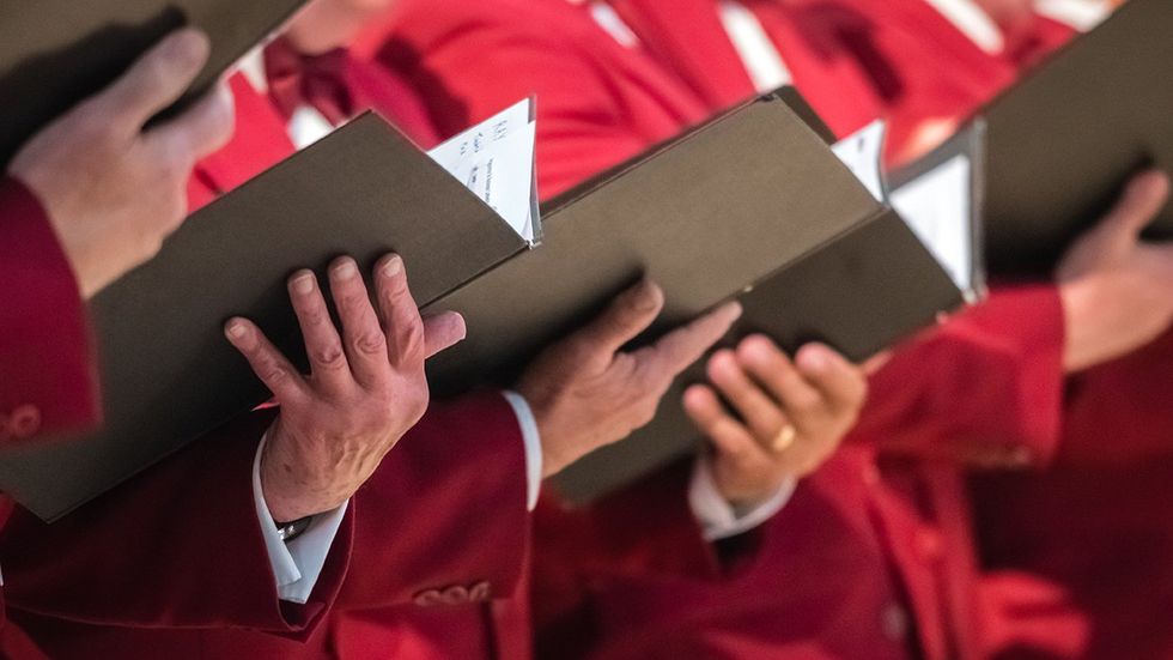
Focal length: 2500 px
Let me know the depth of the sheet music page @ [498, 164]. I need it in feet. Return JSON. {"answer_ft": 4.7}
Next: point [651, 552] or the white shirt cuff @ [298, 550], which is closer to the camera? Return JSON. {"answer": "white shirt cuff @ [298, 550]"}
How far does the camera sit from point [1152, 113], in feet? Return JSON. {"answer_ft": 6.2}
Camera distance of the black song folder @ [706, 256], in feet? Return JSON. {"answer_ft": 5.1}
Need the farther of point [36, 149] and point [606, 553] from the camera. Return JSON. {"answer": "point [606, 553]"}
